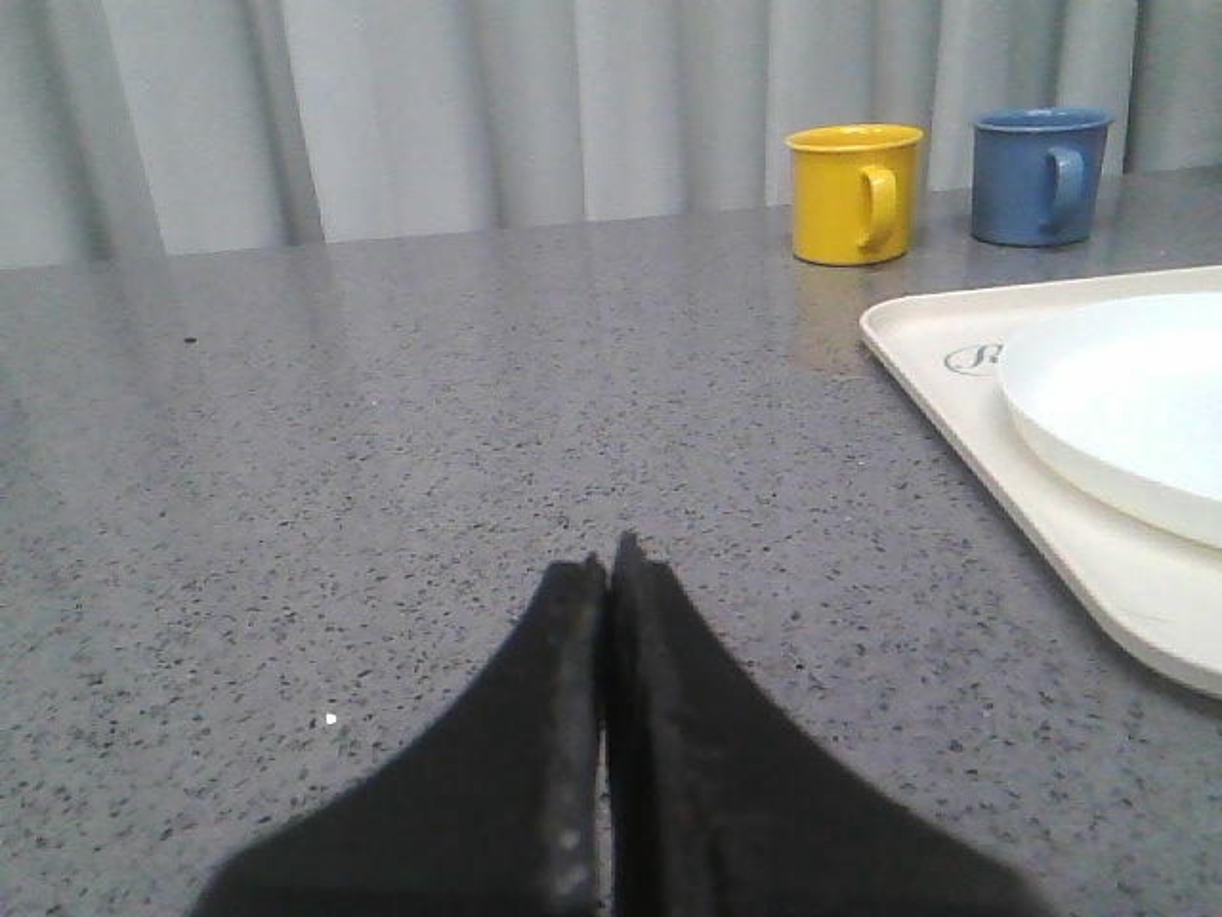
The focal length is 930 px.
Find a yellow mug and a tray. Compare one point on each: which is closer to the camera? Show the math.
Yellow mug: at (854, 170), depth ≈ 52.3 cm
Tray: at (1142, 581), depth ≈ 25.0 cm
Compare the depths: 25.0 < 52.3
Answer: tray
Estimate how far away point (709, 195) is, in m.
0.730
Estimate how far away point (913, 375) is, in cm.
38.8
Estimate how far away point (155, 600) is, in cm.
28.4
